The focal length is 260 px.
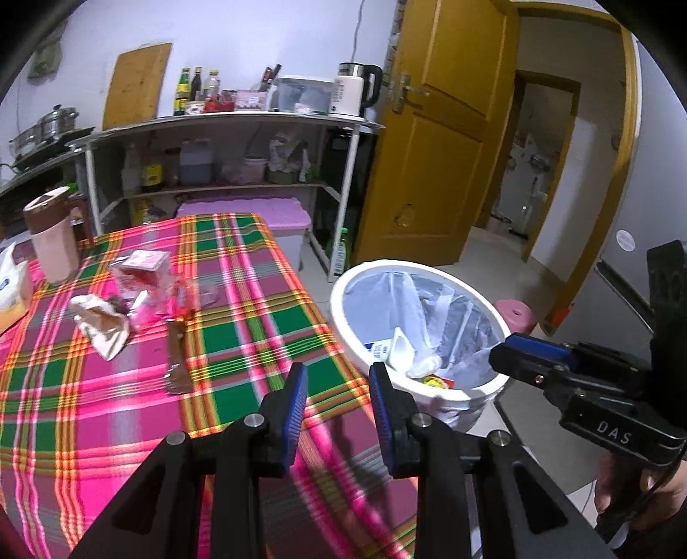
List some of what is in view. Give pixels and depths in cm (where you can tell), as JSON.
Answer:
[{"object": "crumpled foil wrapper", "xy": [103, 327]}, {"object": "white trash bin", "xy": [468, 389]}, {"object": "white cup", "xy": [402, 351], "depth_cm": 36.1}, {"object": "pink storage box", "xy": [275, 215], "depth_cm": 96.5}, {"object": "brown wrapper", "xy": [176, 357], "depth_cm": 19.1}, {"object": "plaid tablecloth", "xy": [241, 340], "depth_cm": 24.0}]

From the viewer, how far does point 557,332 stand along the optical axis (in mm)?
564

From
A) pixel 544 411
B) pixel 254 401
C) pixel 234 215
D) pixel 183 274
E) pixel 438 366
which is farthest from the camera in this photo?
pixel 544 411

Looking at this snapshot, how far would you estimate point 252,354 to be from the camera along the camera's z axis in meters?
0.230

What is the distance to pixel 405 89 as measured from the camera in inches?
30.76

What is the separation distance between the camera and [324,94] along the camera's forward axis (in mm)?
876

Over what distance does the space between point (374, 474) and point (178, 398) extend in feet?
0.539

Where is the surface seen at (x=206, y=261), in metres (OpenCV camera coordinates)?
(-0.187, -0.054, 0.332)

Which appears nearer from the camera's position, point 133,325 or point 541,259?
point 133,325

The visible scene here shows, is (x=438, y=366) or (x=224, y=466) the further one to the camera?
(x=438, y=366)

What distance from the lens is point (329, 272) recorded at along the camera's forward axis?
1220 mm

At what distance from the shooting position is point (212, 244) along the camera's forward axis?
0.369m

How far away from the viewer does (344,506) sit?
13.8 centimetres

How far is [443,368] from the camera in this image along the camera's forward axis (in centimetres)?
40.8

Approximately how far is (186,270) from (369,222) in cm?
95.8

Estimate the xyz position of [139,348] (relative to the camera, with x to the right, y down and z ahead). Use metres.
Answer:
(-0.198, 0.047, 0.202)

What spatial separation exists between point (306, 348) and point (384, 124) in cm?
99.8

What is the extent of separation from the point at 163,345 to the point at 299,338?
140mm
